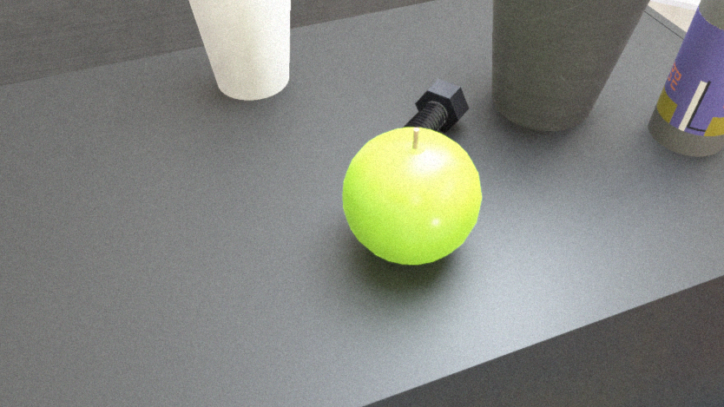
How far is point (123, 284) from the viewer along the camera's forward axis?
0.937 feet

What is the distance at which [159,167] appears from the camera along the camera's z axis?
341 millimetres

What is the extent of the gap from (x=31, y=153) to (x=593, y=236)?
311mm

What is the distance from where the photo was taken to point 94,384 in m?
0.251

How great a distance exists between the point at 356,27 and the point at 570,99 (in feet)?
0.568

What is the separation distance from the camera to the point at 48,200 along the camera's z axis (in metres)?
0.323

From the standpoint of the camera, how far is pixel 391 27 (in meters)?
0.444

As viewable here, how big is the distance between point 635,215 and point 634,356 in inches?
2.94

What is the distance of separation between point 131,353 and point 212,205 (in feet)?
0.294

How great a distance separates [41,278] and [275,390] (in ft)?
0.425

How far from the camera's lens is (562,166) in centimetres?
34.1

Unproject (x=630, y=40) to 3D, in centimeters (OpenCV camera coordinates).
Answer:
(18.9, -11.5, 43.0)

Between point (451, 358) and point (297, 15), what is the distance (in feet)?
2.250

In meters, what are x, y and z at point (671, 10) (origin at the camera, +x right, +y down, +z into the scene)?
(0.900, -0.560, 1.776)

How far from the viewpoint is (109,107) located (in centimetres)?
37.9

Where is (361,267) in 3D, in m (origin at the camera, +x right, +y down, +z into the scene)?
(0.000, 0.031, 0.292)

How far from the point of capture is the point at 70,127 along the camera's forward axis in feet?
1.201

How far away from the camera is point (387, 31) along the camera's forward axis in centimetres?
43.9
